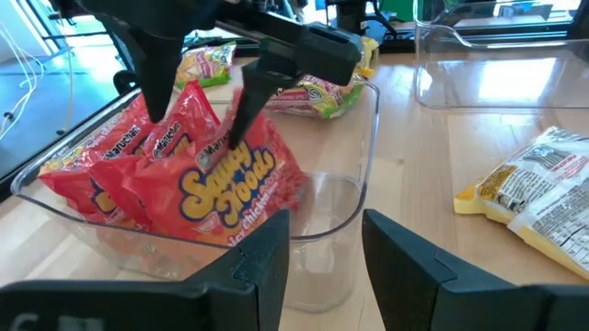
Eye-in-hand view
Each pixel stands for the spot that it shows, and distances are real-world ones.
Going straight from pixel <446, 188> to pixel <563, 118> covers 188 mm.
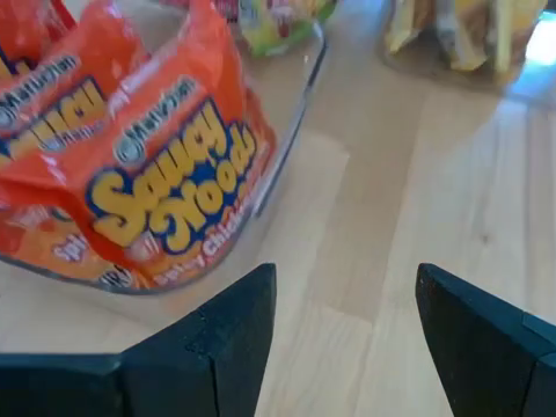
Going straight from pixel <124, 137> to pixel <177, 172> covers 26 mm.
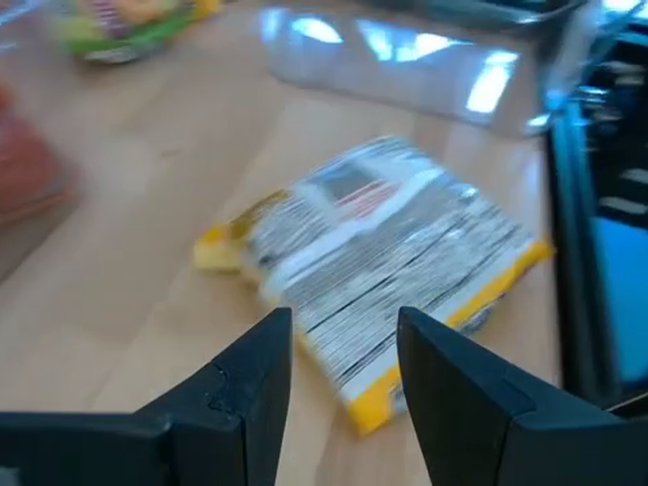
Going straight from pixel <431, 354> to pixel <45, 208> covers 236 mm.
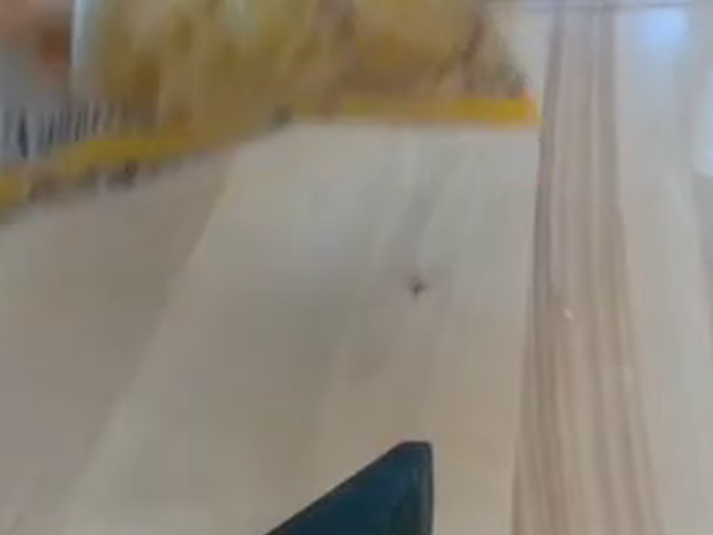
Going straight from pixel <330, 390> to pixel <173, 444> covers 38 mm.
